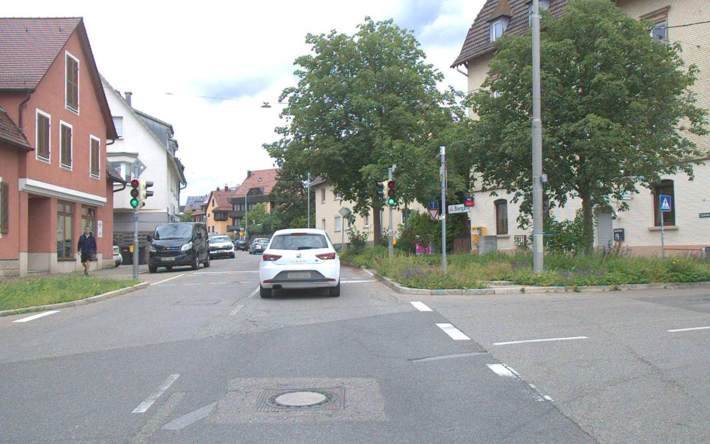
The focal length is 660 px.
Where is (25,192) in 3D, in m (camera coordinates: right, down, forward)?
(-11.05, -0.93, 22.21)

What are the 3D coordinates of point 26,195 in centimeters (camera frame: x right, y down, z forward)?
(-1105, -85, 2223)

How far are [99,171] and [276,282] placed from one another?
1823cm

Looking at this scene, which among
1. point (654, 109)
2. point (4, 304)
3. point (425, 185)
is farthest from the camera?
point (425, 185)

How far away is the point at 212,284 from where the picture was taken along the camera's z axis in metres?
18.2

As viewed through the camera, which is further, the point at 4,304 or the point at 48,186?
the point at 48,186

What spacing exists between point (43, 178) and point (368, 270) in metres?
11.8

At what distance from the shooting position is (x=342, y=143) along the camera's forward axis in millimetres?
28645

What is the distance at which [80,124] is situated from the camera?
2647 centimetres

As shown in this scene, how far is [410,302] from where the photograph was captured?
12.9 metres

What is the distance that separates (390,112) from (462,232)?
588 inches

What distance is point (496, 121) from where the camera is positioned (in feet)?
69.5

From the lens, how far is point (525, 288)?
15009mm

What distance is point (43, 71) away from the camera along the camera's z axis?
2272 centimetres

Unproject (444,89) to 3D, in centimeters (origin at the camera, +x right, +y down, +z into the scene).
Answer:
(409, -574, 3016)

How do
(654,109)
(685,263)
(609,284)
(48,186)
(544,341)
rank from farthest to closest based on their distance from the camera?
(48,186), (654,109), (685,263), (609,284), (544,341)

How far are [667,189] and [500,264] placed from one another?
61.9ft

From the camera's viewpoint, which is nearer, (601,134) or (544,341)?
(544,341)

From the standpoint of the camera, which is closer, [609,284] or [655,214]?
[609,284]

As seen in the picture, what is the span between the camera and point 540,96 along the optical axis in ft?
67.6

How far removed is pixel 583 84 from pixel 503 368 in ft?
48.7

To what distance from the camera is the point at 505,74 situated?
21.1 metres

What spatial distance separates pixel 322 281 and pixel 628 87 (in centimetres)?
1210
